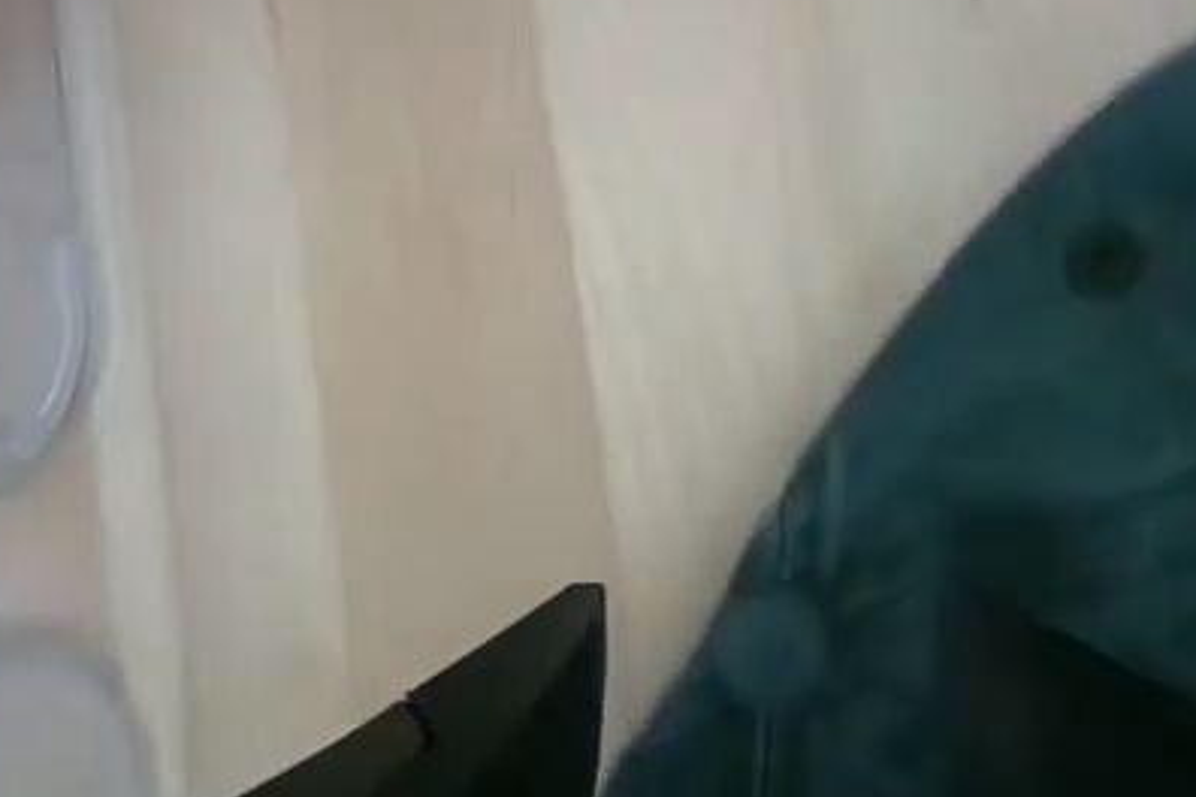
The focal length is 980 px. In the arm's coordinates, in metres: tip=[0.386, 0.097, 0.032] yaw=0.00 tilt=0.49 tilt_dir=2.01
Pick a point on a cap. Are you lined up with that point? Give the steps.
Cap: at (1164, 478)
Where the gripper would land: (798, 615)
Error right in the picture ≈ 0.045 m
Error up in the picture ≈ 0.017 m
Picture right, in the arm's axes = (cos(yaw), sin(yaw)) = (cos(0.00), sin(0.00)) = (1.000, 0.000)
Picture up, in the arm's axes = (-sin(yaw), cos(yaw)) = (0.000, 1.000)
Move = error right × picture right + error up × picture up = 0.045 × (1.000, 0.000) + 0.017 × (0.000, 1.000) = (0.045, 0.017) m
New position = tip + move = (0.386, 0.097) + (0.045, 0.017) = (0.431, 0.114) m
Length of the move = √(0.045² + 0.017²) = 0.048 m
Lined up (within 0.02 m)? 0.048 ≥ 0.02, so no
